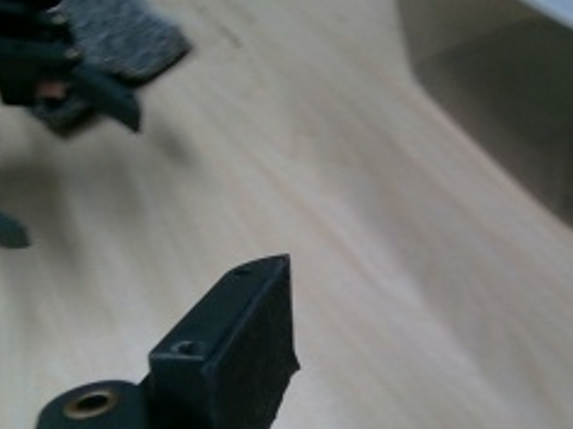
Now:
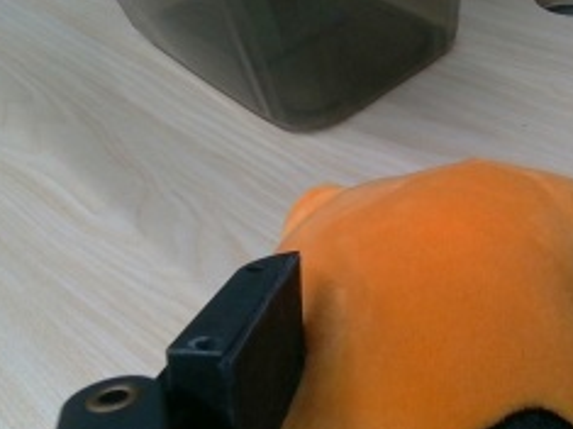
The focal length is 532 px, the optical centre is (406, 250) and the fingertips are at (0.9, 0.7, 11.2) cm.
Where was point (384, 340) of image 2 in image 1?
out of view
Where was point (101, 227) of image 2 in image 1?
[391, 292]
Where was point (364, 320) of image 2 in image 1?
out of view
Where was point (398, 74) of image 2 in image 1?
out of view
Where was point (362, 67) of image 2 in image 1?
out of view
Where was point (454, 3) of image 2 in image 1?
out of view
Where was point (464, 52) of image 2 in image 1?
out of view
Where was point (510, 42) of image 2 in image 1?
out of view
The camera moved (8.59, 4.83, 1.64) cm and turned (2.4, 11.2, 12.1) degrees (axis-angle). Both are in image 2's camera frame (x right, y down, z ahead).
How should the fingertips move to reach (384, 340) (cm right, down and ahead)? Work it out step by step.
Same point in image 1: out of view, so can't triangulate
Depth by eye ≈ 9.6 cm
Right of the camera = (x - centre x) · depth / focal length = (384 - 406) · 9.6 / 532 = -0.4 cm
Down from the camera = (y - centre y) · depth / focal length = (340 - 250) · 9.6 / 532 = 1.6 cm
Offset = (right, down, depth) - fingertips = (-0.4, 1.6, 9.6) - (0.9, 0.7, 11.2) = (-1.3, 0.9, -1.6) cm
If I closed now, would that point be between the fingertips? yes
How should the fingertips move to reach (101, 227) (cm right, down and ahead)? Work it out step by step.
Same point in image 1: (391, 292)
Lens distortion: small
Without the rotation = (391, 292) rotated by (-2.4, -11.2, -12.1) degrees = (297, 329)
Parallax in x = 297 - 101 = 196 px
Pixels from centre = 297 - 406 = -109 px
Depth = (focal length · move right - pixels from centre · move ahead) / parallax = (532 · 8.59 - (-109) · 1.64) / 196 = (4569.88 - (-178.76)) / 196 = 4748.64 / 196 = 24.2 cm
Right of the camera = (x - centre x) · depth / focal length = (101 - 406) · 24.2 / 532 = -13.9 cm
Down from the camera = (y - centre y) · depth / focal length = (227 - 250) · 24.2 / 532 = -1.0 cm
Offset = (right, down, depth) - fingertips = (-13.9, -1.0, 24.2) - (0.9, 0.7, 11.2) = (-14.8, -1.7, 13.0) cm
If I closed now, would that point be between the fingertips? no
